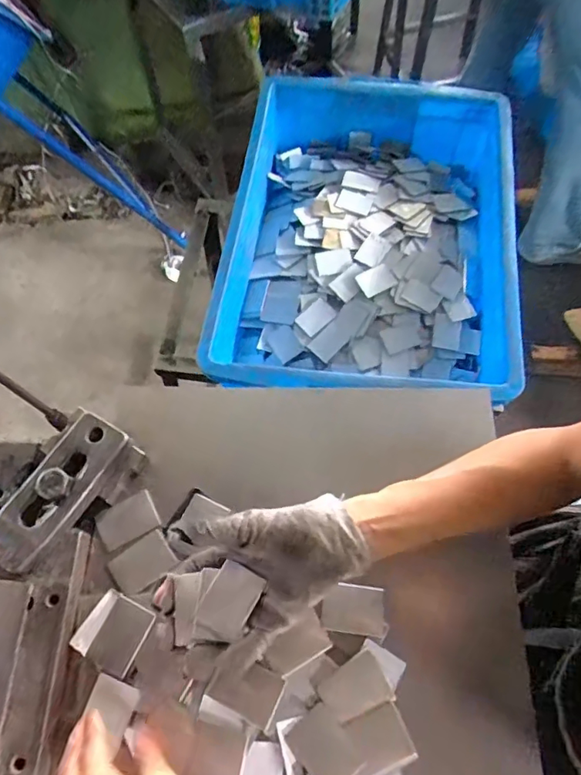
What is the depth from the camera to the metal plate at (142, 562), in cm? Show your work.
Edges: (114, 582), (167, 544)
True span parallel to the image plane ~ 5.4 cm
Apparent span = sqrt((167 - 114)**2 + (582 - 544)**2) = 65 px
Focal length ~ 520 px
Depth = focal length * true span / apparent span = 520 * 5.4 / 65 = 43.2 cm
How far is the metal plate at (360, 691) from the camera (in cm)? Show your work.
Edges: (322, 702), (383, 672)
True span parallel to the image plane ~ 5.0 cm
Apparent span = sqrt((383 - 322)**2 + (702 - 672)**2) = 68 px
Depth = focal length * true span / apparent span = 520 * 5.0 / 68 = 38.2 cm
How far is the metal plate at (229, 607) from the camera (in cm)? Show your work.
Edges: (236, 562), (198, 641)
True span parallel to the image plane ~ 6.3 cm
Apparent span = sqrt((236 - 198)**2 + (641 - 562)**2) = 88 px
Depth = focal length * true span / apparent span = 520 * 6.3 / 88 = 37.2 cm
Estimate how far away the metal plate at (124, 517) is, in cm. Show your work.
Edges: (98, 536), (155, 506)
True span parallel to the image plane ~ 5.4 cm
Apparent span = sqrt((155 - 98)**2 + (536 - 506)**2) = 64 px
Depth = focal length * true span / apparent span = 520 * 5.4 / 64 = 43.9 cm
